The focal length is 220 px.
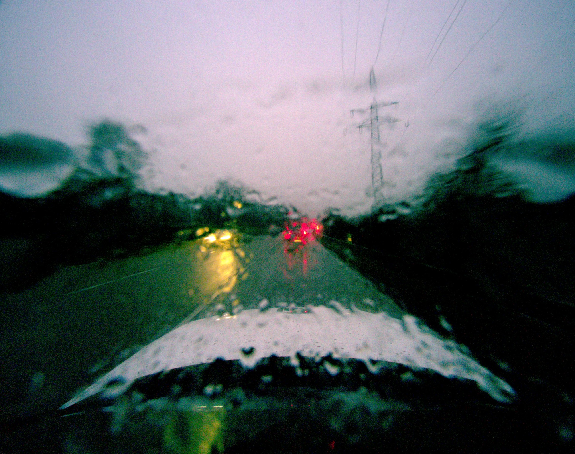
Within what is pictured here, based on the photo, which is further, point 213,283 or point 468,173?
point 468,173

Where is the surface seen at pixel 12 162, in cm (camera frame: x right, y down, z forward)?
(-2524, -565, 1944)

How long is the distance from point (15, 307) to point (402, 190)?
14.8 meters

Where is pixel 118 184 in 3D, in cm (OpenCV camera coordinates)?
(-1292, -308, 1608)

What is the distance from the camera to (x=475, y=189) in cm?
774

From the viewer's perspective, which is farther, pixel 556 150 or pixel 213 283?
pixel 556 150

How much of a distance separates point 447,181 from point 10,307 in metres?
13.6

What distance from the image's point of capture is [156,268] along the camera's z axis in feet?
27.5

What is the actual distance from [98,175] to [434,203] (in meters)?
21.1

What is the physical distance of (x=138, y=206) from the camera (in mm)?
18213

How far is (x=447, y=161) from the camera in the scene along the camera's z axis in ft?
29.5

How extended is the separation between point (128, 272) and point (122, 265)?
1.99 m

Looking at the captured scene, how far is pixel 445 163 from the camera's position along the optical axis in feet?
29.8

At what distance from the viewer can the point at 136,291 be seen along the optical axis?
5.35m

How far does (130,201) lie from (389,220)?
763 inches

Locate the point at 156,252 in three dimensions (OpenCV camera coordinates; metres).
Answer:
(-8.89, 1.75, 14.19)

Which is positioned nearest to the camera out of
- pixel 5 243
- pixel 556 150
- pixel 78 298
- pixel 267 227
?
pixel 78 298

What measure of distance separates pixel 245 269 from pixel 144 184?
47.2 feet

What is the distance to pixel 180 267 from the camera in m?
8.72

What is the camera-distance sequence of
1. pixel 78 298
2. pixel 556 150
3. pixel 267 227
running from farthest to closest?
pixel 267 227, pixel 556 150, pixel 78 298

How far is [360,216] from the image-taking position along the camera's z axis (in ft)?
65.5

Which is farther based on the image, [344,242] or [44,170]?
[44,170]

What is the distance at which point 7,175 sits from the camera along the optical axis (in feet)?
60.8
